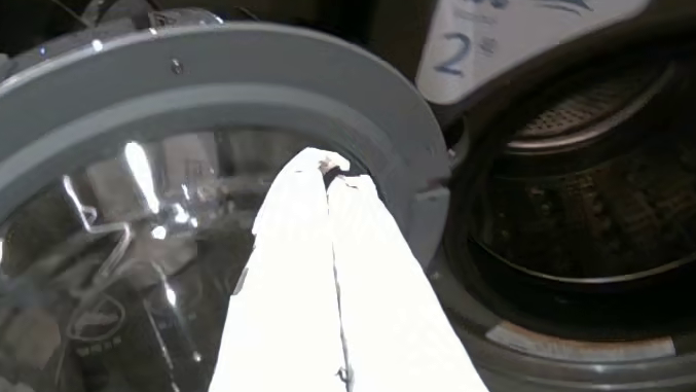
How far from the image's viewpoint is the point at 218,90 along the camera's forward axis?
407mm

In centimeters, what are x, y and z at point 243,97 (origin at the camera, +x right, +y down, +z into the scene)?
(-6.7, -6.2, 41.9)

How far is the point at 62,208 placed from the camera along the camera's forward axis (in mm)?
403

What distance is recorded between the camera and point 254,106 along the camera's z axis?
0.428m

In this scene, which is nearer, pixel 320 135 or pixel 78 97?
pixel 78 97

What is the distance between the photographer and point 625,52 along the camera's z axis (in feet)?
1.959

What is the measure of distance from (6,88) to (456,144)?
43.8cm

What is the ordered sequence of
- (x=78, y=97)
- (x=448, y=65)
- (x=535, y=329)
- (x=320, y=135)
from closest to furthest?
1. (x=78, y=97)
2. (x=320, y=135)
3. (x=448, y=65)
4. (x=535, y=329)

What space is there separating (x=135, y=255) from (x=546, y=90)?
0.394 meters

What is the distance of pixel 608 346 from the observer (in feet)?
3.096

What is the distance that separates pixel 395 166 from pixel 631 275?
0.531 meters

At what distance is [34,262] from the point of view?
1.363ft

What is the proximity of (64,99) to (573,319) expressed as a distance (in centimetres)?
75.5

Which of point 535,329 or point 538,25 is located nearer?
point 538,25

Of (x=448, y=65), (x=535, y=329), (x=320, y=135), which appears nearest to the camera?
(x=320, y=135)

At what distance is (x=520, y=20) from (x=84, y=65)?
1.180 feet

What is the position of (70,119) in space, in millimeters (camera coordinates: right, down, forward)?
(-160, -44, 372)

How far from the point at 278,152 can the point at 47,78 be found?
0.160m

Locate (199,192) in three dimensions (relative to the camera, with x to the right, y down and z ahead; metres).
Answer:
(-0.097, -0.002, 0.430)

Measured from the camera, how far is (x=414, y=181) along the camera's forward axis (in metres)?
0.605

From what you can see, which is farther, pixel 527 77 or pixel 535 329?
pixel 535 329

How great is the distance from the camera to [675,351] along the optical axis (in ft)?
3.102

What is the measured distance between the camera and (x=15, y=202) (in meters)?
0.389
